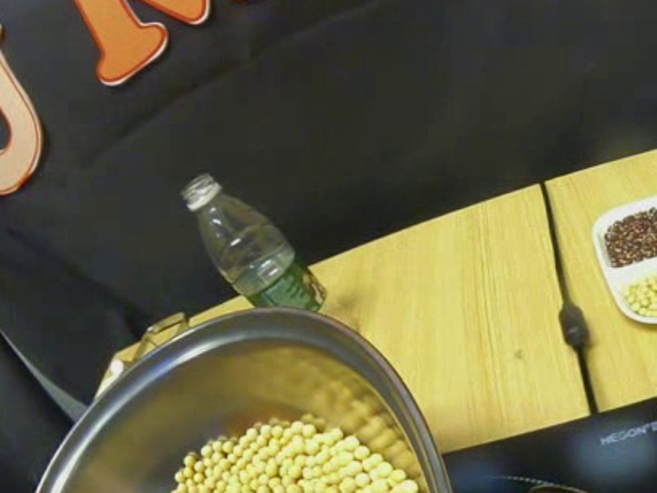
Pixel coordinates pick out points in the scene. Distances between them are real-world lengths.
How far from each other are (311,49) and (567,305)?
0.42m

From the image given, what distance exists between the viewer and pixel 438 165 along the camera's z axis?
61.6 cm

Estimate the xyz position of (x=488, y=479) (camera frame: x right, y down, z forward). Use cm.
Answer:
(8.4, 15.0, 25.6)

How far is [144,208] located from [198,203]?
1.149ft

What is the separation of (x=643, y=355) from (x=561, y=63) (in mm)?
382

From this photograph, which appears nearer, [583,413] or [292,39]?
[583,413]

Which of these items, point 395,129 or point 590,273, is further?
point 395,129

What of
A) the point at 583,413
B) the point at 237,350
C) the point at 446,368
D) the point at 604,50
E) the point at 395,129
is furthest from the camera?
the point at 395,129

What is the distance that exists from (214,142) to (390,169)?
0.758ft

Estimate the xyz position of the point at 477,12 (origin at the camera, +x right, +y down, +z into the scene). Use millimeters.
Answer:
(131, -292, 496)

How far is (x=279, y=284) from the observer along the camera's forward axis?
1.429ft

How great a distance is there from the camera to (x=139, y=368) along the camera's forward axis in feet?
0.85

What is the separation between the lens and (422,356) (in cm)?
42.0

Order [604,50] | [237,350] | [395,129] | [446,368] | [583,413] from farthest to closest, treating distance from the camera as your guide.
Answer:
[395,129]
[604,50]
[446,368]
[583,413]
[237,350]

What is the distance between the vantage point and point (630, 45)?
0.47 meters

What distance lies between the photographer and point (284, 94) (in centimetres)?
59.3

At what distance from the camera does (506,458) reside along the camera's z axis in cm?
26.4

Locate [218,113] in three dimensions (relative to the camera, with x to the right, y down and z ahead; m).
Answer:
(-0.150, -0.186, 0.624)

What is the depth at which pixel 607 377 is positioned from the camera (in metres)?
0.30

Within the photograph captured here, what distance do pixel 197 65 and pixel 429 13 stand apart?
0.28 meters

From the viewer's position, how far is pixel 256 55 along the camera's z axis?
0.57 meters

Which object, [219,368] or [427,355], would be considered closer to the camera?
[219,368]

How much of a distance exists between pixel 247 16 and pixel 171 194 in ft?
0.93
